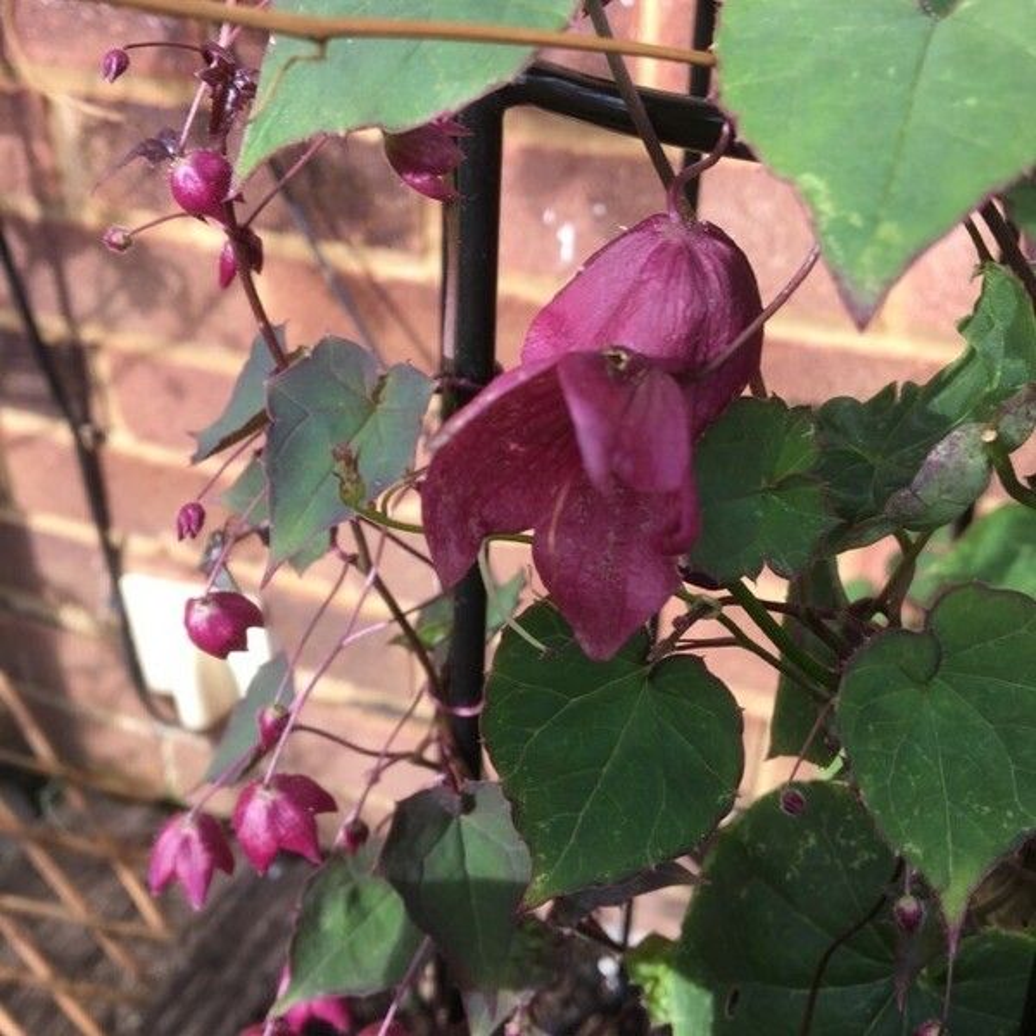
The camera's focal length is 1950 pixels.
Prompt: Camera distance of the black metal stake at (470, 373)?
Response: It's about 387 mm away.

Prompt: Estimate depth: the maroon flower petal at (498, 467).
Response: 303 mm from the camera.

Prompt: How far away from the viewer does the green leaf at (606, 753) sit?
Response: It's 354 mm away.

Prompt: What is the depth value of the spot at (636, 757)?
Response: Roughly 354 mm.

Prompt: Give me the depth of the flower stem at (781, 636).
Response: Close to 373 mm.

Prompt: Say the depth of the spot at (663, 232).
Response: That's 316 mm.

Prompt: Is it more than 670 mm from the camera to the spot at (755, 31)? True or false?
Response: false

